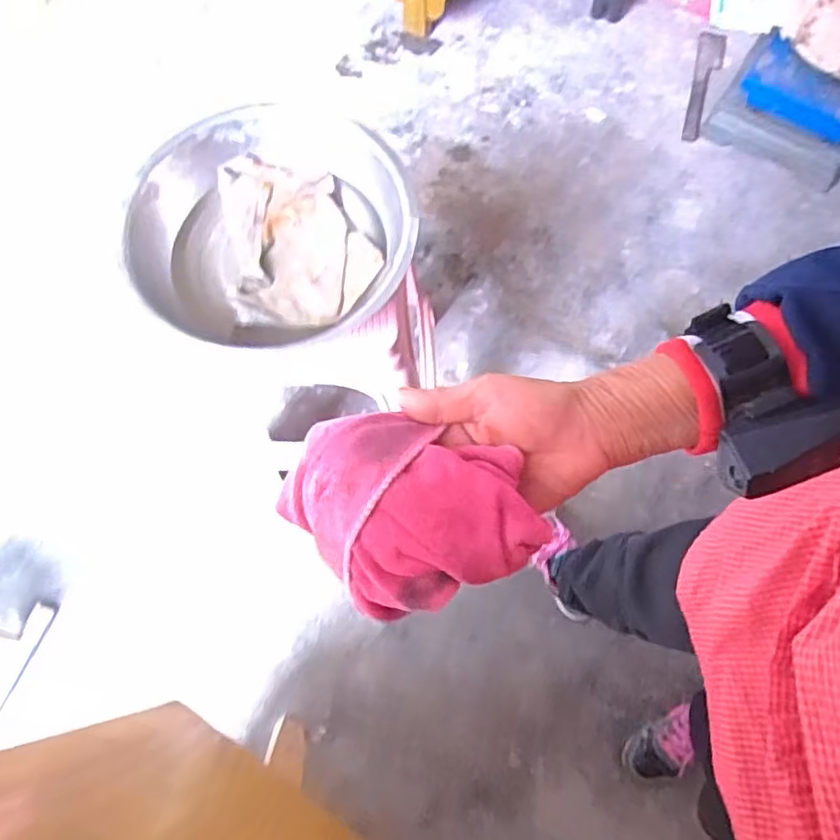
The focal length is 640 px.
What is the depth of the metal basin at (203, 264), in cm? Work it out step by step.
Edges: (124, 224), (418, 224)
Real size ≈ 36.8 cm
Size in the image = 418 - 124 = 294 px
Distance = focal length × real size / size in the image = 640 × 36.8 / 294 = 80.1 cm
